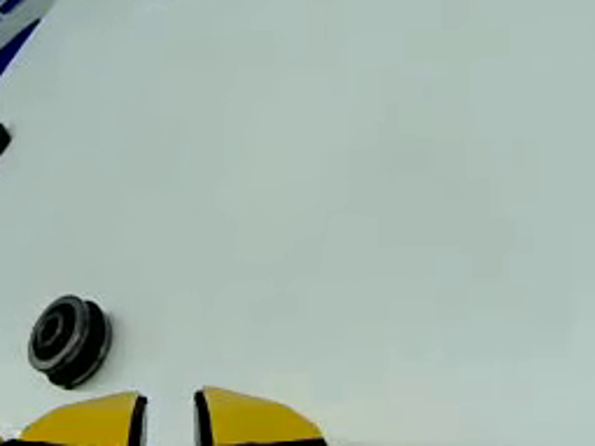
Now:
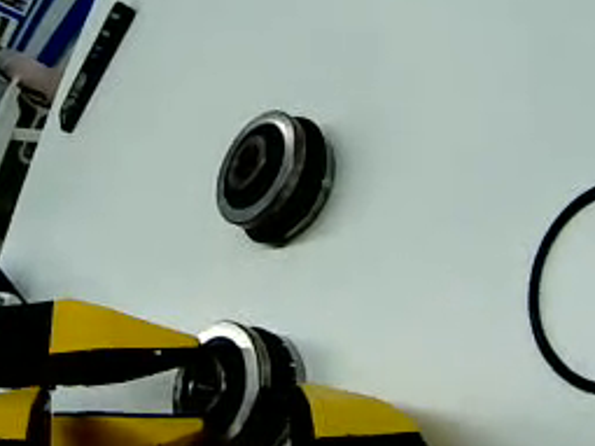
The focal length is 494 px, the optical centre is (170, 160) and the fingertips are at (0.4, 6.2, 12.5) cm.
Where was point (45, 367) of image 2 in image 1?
out of view
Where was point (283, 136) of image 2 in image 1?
[75, 317]
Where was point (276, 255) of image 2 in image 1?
[63, 392]
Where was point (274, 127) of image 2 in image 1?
[71, 308]
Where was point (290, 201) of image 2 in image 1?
[72, 364]
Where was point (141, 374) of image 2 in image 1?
out of view
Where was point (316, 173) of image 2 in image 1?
[94, 347]
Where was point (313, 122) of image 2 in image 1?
[100, 308]
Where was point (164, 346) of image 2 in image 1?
out of view
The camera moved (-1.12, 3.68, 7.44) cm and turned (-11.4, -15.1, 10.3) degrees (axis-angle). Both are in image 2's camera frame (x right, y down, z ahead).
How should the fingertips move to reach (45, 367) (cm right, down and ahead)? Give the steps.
In image 1: out of view, so can't triangulate
Depth ≈ 14.0 cm
Right of the camera ≈ -3.9 cm
Down from the camera ≈ 6.4 cm
Offset = (right, down, depth) − fingertips = (-3.9, 6.4, 14.0) − (0.4, 6.2, 12.5) = (-4.3, 0.2, 1.5) cm
If I closed now, would that point be between the fingertips? maybe
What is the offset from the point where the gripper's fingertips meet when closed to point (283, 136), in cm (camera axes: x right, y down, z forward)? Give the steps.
In image 1: (75, 317)
Lens distortion: too large to triangulate
Depth ≈ 15.7 cm
Right of the camera = (x − centre x) × depth / focal length = (283 − 170) × 15.7 / 494 = 3.6 cm
Down from the camera = (y − centre y) × depth / focal length = (136 − 160) × 15.7 / 494 = -0.8 cm
Offset = (right, down, depth) − fingertips = (3.6, -0.8, 15.7) − (0.4, 6.2, 12.5) = (3.2, -7.0, 3.2) cm
If I closed now, would that point be between the fingertips? no
